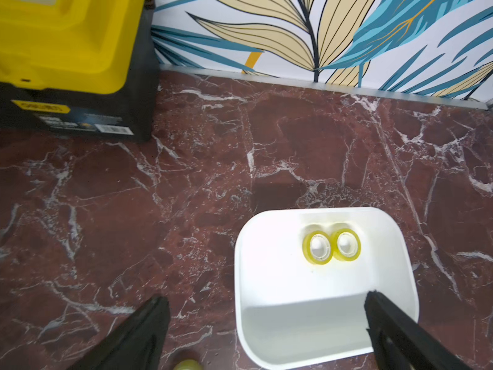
(1) Is the separation between the tape roll at column 346, row 244 and the tool tip below 23 inches?
Solution: Yep.
